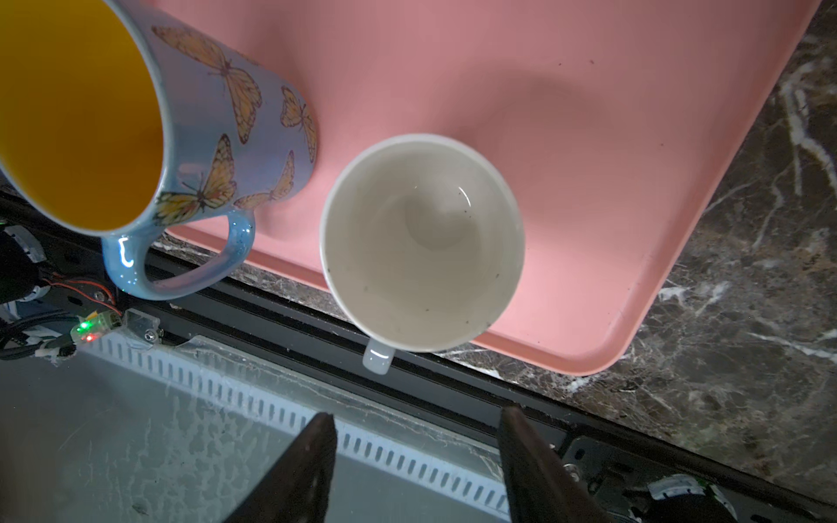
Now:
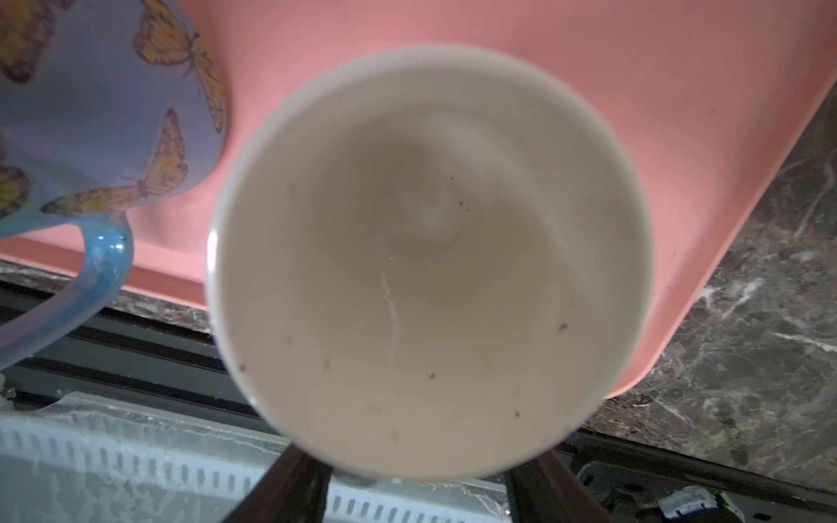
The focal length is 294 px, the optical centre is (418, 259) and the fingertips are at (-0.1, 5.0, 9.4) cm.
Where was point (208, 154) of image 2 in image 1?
[304, 176]
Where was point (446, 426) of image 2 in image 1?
[433, 328]
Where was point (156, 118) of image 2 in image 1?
[284, 156]
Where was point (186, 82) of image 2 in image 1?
[299, 134]
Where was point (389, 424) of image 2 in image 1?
[397, 324]
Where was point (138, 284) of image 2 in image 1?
[252, 260]
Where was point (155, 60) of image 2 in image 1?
[287, 124]
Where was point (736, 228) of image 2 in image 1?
[687, 233]
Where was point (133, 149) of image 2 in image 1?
[273, 173]
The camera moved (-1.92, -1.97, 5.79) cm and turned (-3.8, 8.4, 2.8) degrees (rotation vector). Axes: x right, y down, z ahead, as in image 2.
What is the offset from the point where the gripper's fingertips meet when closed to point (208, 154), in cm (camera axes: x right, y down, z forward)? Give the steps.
Match in image 1: (304, 176)
Lens distortion: small
Without the rotation = (304, 176) rotated by (3.8, -8.4, -2.8) degrees = (243, 155)
Parallax in x = 243 − 208 = 35 px
Pixels from centre = 243 − 418 = -175 px
Depth = (focal length × move right − pixels from centre × move ahead) ÷ parallax = (294 × (-1.92) − (-175) × 5.79) ÷ 35 = (-564.48 − (-1013.25)) ÷ 35 = 448.77 ÷ 35 = 12.8 cm
Right of the camera ≈ -9.2 cm
Down from the camera ≈ -4.3 cm
From the fingertips = (right, down, depth) − fingertips = (-9.2, -4.3, 12.8) − (-0.1, 5.0, 9.4) = (-9.1, -9.3, 3.4) cm
If I closed now, would that point be between the fingertips? no
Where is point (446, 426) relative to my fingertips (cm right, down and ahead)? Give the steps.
Match in image 1: (433, 328)
Lens distortion: small
Without the rotation = (433, 328) rotated by (3.8, -8.4, -2.8) degrees = (393, 308)
Parallax in y = 308 − 426 = -118 px
Pixels from centre = 308 − 259 = 49 px
Depth = (focal length × move down − pixels from centre × move ahead) ÷ parallax = (294 × (-1.97) − 49 × 5.79) ÷ (-118) = (-579.18 − 283.71) ÷ (-118) = -862.89 ÷ (-118) = 7.3 cm
Right of the camera ≈ 0.7 cm
Down from the camera ≈ 3.9 cm
From the fingertips = (right, down, depth) − fingertips = (0.7, 3.9, 7.3) − (-0.1, 5.0, 9.4) = (0.8, -1.1, -2.1) cm
If I closed now, would that point be between the fingertips? no
